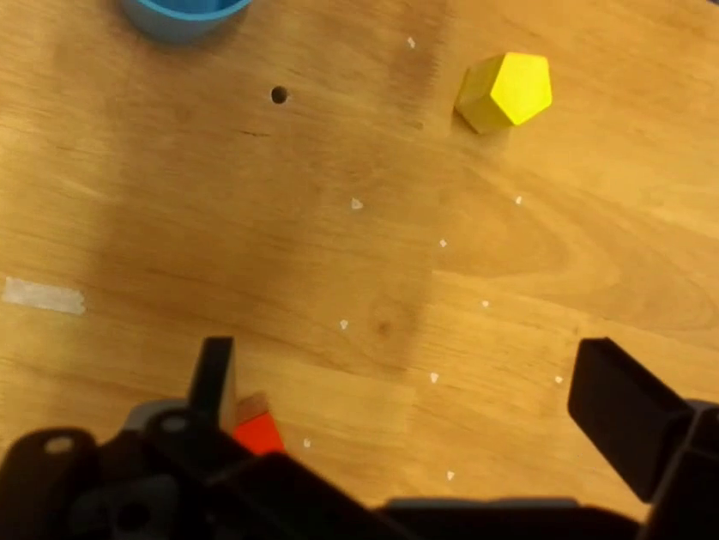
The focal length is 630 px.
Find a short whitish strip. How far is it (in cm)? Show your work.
Location: (44, 296)
Endpoints: (5, 289), (84, 304)
Span in the image = √((84 - 5)² + (304 - 289)²) = 80 px
Physical span ≈ 4.2 cm
Distance from the camera = focal length · physical span / span in the image = 630 · 4.2 / 80 = 33.1 cm
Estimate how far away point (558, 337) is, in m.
0.43
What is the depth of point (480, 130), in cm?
38.9
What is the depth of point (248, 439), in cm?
37.3
